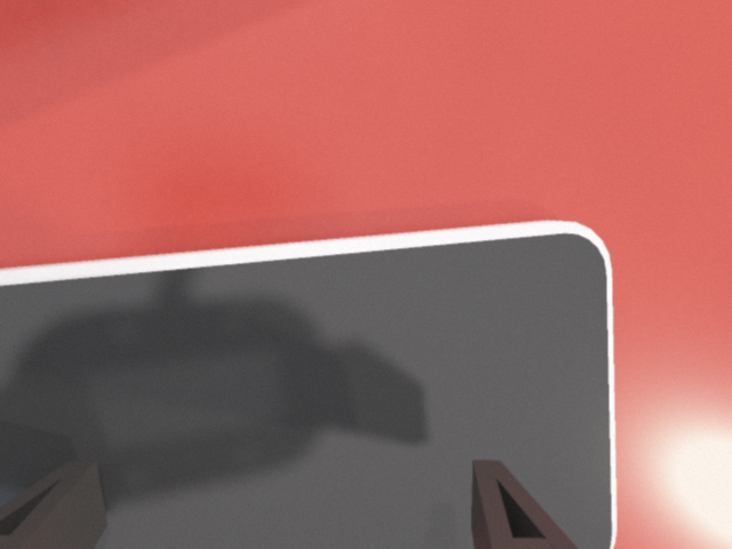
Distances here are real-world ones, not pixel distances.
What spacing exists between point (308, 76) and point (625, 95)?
0.202ft

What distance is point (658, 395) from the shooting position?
0.135 meters

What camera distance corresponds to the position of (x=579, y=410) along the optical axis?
122mm

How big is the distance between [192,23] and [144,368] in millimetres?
58

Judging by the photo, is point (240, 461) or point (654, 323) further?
point (654, 323)

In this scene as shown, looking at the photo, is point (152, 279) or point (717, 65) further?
point (717, 65)

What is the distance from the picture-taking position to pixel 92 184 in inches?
4.23

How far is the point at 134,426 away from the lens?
10.6 centimetres

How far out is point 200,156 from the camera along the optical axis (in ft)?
0.362

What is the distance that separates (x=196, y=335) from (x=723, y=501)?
0.390ft

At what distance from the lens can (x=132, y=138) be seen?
108mm

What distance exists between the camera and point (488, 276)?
0.378 feet

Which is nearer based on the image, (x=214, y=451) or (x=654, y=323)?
(x=214, y=451)

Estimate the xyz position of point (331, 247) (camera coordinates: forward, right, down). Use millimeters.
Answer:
(109, -6, -5)

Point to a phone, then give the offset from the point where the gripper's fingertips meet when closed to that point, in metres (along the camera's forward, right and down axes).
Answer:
[318, 387], offset (0.010, 0.005, -0.015)

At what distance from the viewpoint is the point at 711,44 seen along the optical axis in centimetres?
12.8

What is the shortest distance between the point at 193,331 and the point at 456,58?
67 millimetres

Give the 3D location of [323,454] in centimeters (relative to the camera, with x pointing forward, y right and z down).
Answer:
(11.3, -0.7, 3.1)
